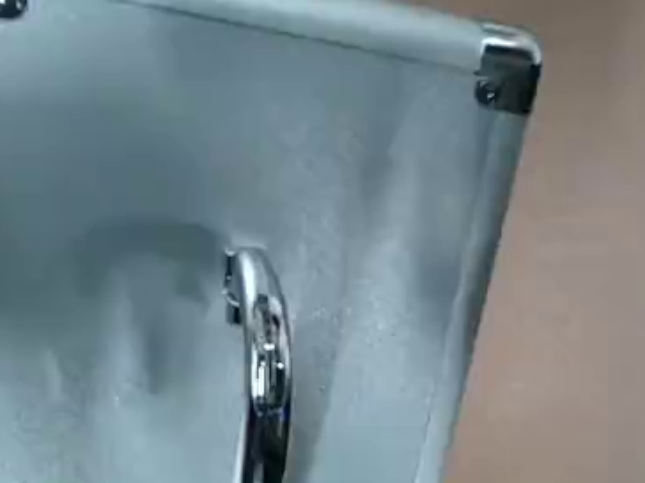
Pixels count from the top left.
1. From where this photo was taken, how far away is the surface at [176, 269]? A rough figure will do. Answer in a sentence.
It's about 7 inches away.
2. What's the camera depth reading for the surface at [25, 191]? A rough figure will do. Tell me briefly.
Somewhere near 6 inches.
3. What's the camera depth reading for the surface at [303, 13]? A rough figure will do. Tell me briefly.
Somewhere near 6 inches.
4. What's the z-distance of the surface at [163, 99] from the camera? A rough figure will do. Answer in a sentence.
The surface at [163, 99] sits about 6 inches away.
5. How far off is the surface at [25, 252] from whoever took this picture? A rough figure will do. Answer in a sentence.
That's 6 inches.
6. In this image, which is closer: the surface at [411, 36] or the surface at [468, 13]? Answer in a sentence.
The surface at [411, 36] is in front.
